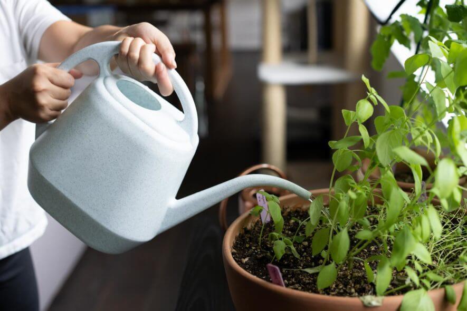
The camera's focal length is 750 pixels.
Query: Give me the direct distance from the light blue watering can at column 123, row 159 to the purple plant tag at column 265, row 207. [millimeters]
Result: 263mm
